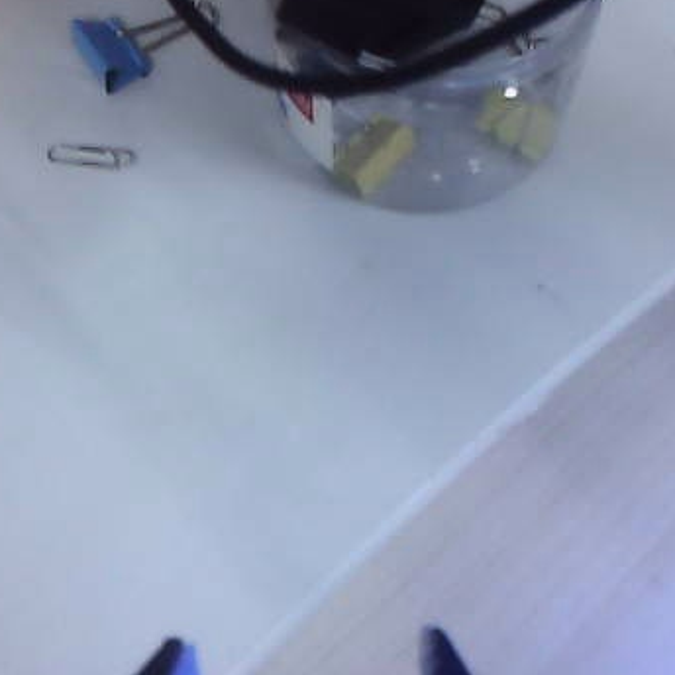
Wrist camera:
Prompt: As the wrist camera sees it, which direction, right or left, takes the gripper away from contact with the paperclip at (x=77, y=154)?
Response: right

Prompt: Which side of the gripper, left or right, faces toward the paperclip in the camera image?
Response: left

